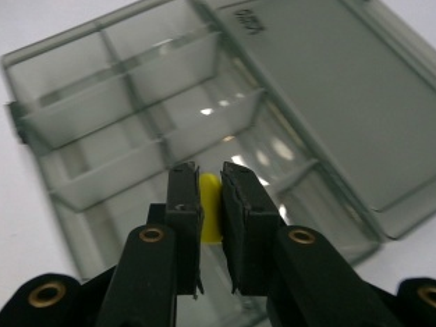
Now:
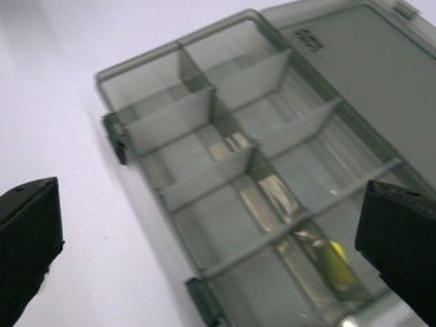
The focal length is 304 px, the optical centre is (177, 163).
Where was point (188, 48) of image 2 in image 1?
[107, 29]
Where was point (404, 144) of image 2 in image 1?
[342, 138]
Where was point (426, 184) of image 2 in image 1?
[345, 187]
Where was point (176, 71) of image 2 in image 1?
[103, 54]
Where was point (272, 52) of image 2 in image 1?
[205, 34]
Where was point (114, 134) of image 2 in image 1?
[16, 124]
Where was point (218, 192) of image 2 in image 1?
[135, 189]
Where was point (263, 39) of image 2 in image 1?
[198, 20]
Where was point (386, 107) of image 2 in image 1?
[328, 98]
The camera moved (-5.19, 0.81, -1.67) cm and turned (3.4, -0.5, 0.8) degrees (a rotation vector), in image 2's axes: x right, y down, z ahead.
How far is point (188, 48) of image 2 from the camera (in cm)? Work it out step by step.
In image 1: (107, 29)
Lens distortion: small
With the camera's turn undone = (107, 29) rotated by (-3.4, 0.5, -0.8) degrees = (110, 51)
Parallax in x = 110 - 188 = -78 px
Pixels from centre = 110 - 177 = -67 px
Depth = (focal length × move right - pixels from centre × move ahead) / parallax = (304 × (-5.19) - (-67) × (-1.67)) / (-78) = (-1577.76 - 111.89) / (-78) = -1689.65 / (-78) = 21.7 cm
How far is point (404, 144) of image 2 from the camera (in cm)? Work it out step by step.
In image 1: (342, 138)
Lens distortion: small
With the camera's turn undone = (342, 138) rotated by (-3.4, 0.5, -0.8) degrees = (345, 154)
Parallax in x = 345 - 404 = -59 px
Pixels from centre = 345 - 177 = 168 px
Depth = (focal length × move right - pixels from centre × move ahead) / parallax = (304 × (-5.19) - 168 × (-1.67)) / (-59) = (-1577.76 - (-280.56)) / (-59) = -1297.2 / (-59) = 22.0 cm
